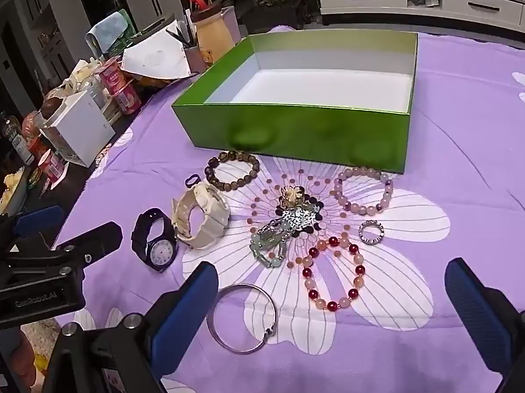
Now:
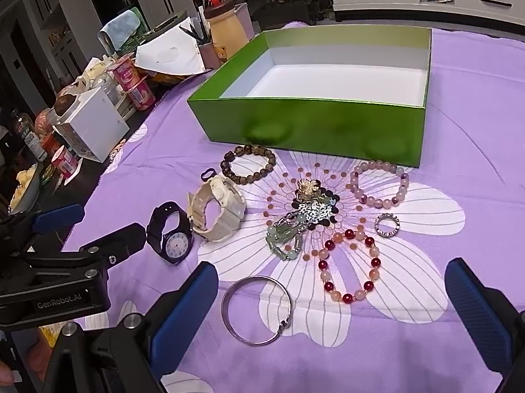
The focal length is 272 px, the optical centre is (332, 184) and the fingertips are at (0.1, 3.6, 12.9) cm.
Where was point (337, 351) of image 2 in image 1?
[326, 357]
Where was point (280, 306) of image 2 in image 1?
[265, 314]
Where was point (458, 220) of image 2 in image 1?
[443, 226]
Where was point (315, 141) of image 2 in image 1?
[299, 146]
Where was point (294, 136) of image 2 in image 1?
[278, 142]
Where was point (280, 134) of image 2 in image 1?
[264, 140]
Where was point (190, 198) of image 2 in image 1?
[174, 204]
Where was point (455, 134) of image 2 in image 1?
[441, 139]
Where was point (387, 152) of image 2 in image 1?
[372, 158]
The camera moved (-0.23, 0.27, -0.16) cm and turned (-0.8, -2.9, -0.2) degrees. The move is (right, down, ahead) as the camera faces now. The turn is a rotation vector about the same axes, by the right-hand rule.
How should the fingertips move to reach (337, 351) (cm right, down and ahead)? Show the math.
Same point in image 1: (326, 357)
Lens distortion: too large to triangulate
Depth ≈ 17.3 cm
Right of the camera ≈ 0.4 cm
Down from the camera ≈ 12.3 cm
Offset = (right, down, depth) - fingertips = (0.4, 12.3, 17.3) - (0.1, 3.6, 12.9) = (0.3, 8.7, 4.4) cm
Between the fingers? no
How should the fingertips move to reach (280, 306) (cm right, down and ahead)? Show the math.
Same point in image 1: (265, 314)
Lens distortion: too large to triangulate
Depth ≈ 20.1 cm
Right of the camera ≈ -4.2 cm
Down from the camera ≈ 9.9 cm
Offset = (right, down, depth) - fingertips = (-4.2, 9.9, 20.1) - (0.1, 3.6, 12.9) = (-4.3, 6.3, 7.2) cm
Between the fingers? no
